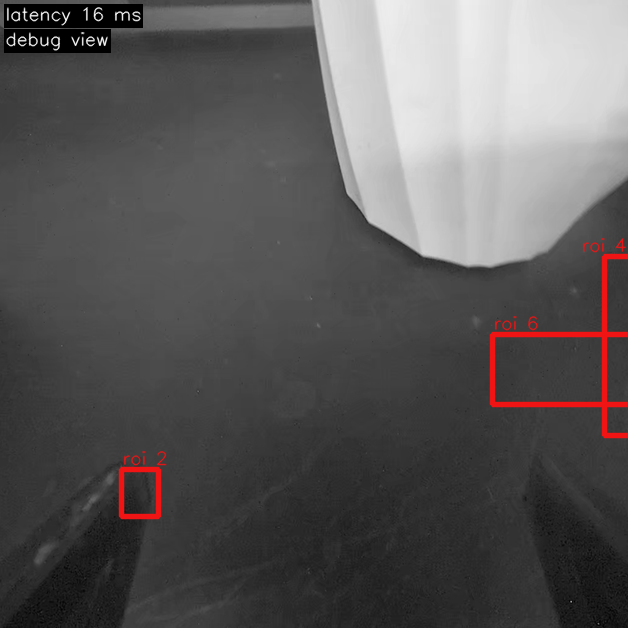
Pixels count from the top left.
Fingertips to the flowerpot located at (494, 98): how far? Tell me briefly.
Close to 11.9 cm.
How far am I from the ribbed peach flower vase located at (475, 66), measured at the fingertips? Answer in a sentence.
The ribbed peach flower vase located at (475, 66) is 12.0 cm away.
